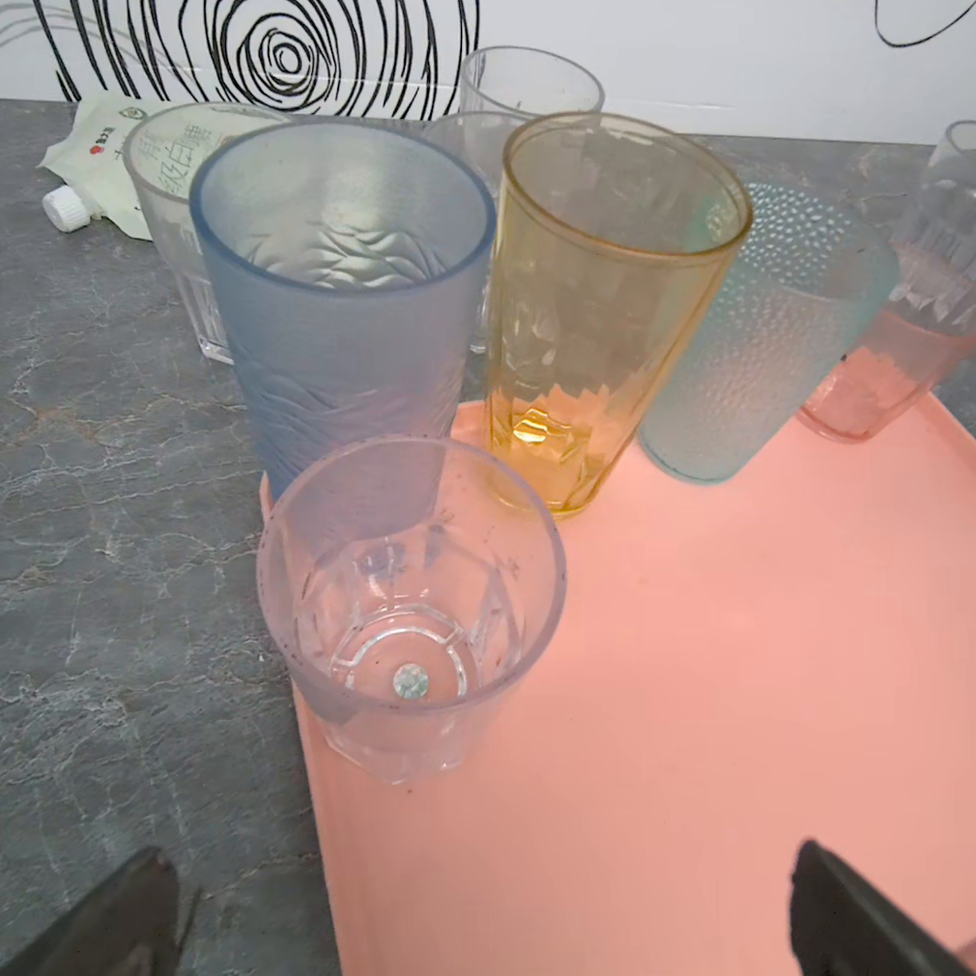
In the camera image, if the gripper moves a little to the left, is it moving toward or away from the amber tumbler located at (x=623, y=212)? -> away from
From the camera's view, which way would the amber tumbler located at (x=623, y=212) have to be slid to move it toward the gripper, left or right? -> left
